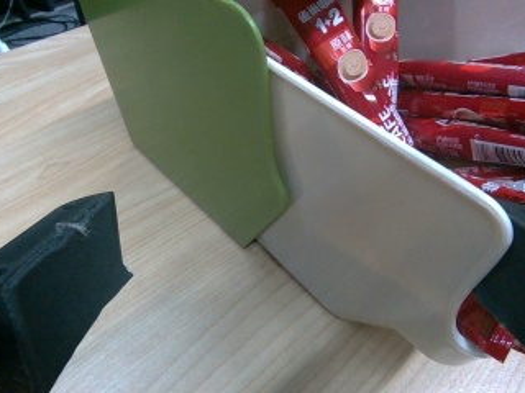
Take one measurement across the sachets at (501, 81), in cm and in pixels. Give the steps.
Actual size ≈ 1.3 cm
Opposite edges: (501, 94), (503, 65)
Size in pixels = sqrt((503 - 501)^2 + (94 - 65)^2) = 29 px
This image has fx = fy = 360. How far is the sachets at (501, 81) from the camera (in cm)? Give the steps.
Distance = focal length * actual size / size in pixels = 360 * 1.3 / 29 = 16.1 cm
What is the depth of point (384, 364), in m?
0.16
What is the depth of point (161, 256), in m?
0.20
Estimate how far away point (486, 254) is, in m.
0.07
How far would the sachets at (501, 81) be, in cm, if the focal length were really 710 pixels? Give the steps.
Distance = focal length * actual size / size in pixels = 710 * 1.3 / 29 = 31.8 cm
